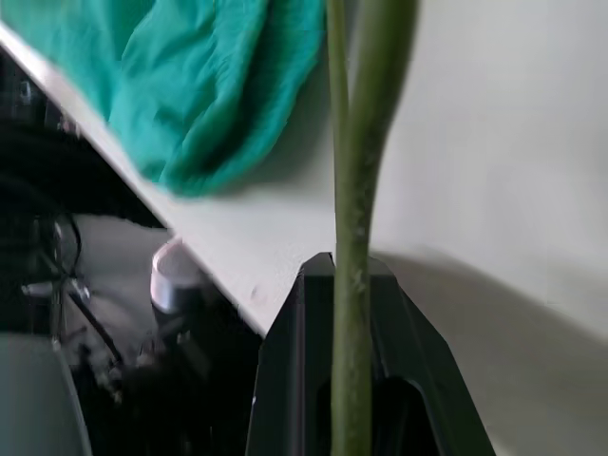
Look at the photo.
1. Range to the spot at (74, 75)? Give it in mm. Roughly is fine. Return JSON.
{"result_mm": 203}
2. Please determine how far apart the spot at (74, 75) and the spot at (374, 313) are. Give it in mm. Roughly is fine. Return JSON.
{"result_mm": 216}
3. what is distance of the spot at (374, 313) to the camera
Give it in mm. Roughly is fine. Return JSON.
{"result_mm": 67}
